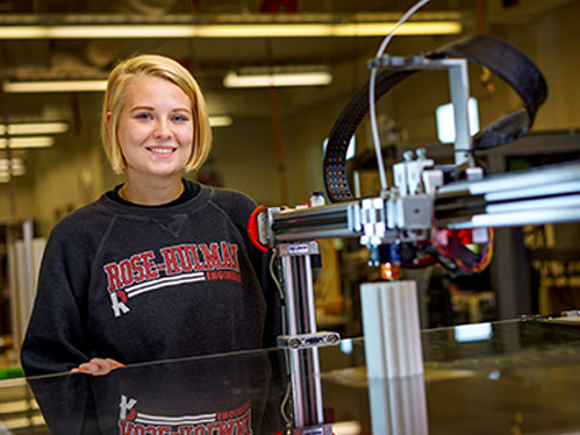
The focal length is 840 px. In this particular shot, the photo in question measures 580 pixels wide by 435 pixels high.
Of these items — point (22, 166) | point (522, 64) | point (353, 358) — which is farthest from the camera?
point (22, 166)

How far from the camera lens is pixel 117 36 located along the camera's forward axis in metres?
5.59

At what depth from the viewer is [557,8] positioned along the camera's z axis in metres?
6.45

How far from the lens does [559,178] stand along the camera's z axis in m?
0.64

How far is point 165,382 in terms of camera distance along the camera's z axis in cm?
98

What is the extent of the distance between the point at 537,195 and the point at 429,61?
22 centimetres

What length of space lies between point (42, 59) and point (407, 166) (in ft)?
17.3

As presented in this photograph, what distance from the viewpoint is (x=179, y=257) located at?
1.48m

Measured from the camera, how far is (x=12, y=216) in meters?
5.58

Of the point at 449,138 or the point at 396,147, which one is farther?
the point at 449,138

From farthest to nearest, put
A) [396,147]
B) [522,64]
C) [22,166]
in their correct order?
[22,166] → [396,147] → [522,64]

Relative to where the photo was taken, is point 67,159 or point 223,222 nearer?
point 223,222

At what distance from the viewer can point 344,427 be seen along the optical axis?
2.24ft

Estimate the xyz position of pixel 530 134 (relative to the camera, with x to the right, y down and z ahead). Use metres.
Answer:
(1.31, -0.45, 4.59)

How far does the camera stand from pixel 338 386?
0.86m

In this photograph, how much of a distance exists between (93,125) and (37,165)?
0.46 m

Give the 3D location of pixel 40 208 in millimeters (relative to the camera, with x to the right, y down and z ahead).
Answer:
(-1655, -58, 5590)

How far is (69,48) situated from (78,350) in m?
4.62

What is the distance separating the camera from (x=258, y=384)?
912 millimetres

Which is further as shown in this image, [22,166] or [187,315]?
[22,166]

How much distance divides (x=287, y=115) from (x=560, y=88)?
2142mm

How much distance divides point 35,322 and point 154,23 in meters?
4.58

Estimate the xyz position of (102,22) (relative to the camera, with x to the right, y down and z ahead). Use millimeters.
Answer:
(-1220, -1269, 5500)
